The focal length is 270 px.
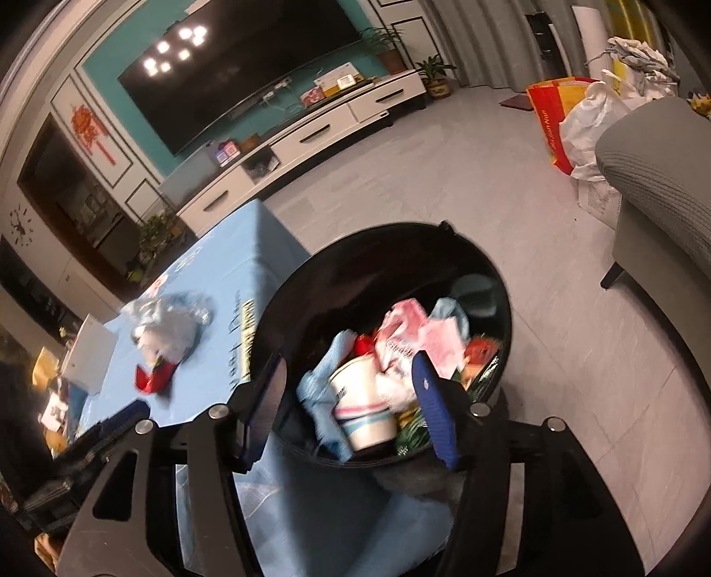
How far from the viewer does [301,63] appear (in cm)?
144.2

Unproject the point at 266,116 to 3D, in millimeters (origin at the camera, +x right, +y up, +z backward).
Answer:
(-631, 1277, -1666)

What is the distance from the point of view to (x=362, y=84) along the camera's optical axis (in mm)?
1499

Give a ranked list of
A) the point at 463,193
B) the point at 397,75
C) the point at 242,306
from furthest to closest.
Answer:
the point at 397,75 → the point at 463,193 → the point at 242,306

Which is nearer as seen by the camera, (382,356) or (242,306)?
(382,356)

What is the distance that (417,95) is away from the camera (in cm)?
160.9

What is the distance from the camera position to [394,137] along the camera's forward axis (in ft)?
5.026

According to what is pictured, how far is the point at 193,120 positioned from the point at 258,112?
50.0 cm

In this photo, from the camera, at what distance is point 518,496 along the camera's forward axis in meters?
0.321

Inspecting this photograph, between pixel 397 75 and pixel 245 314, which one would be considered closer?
pixel 245 314

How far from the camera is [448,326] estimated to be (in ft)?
0.779

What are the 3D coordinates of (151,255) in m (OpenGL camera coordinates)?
(-1.615, 0.270, -1.771)

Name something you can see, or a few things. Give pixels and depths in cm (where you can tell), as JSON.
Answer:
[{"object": "crumpled clear plastic bag", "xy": [171, 324]}, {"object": "black trash bin", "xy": [495, 277], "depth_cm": 17.4}, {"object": "white paper cup", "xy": [362, 404], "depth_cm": 23.6}, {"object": "red wrapper", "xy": [153, 377], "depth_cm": 26.6}, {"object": "light blue cloth", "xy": [318, 386], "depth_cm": 25.5}, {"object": "tabletop", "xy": [222, 284], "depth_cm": 37.3}]

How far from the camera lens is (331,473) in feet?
0.659

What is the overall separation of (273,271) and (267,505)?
308 millimetres

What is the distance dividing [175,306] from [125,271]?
3.318 metres

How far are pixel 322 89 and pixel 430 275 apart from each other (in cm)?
203.3

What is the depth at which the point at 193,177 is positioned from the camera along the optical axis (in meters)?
1.571
